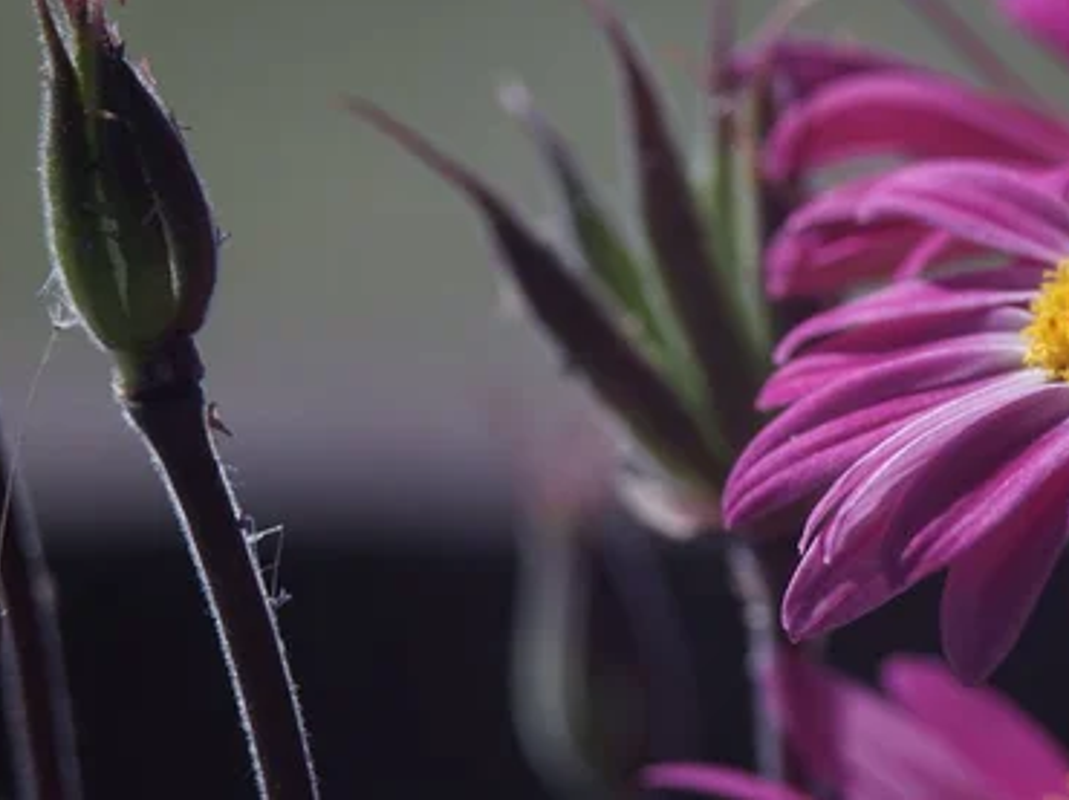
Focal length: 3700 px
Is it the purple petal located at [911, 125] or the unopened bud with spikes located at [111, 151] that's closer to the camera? unopened bud with spikes
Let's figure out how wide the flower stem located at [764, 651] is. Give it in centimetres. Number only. 0.3
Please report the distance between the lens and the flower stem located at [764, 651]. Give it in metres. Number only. 0.213
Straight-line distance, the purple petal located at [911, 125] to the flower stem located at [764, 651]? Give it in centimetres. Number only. 3.2
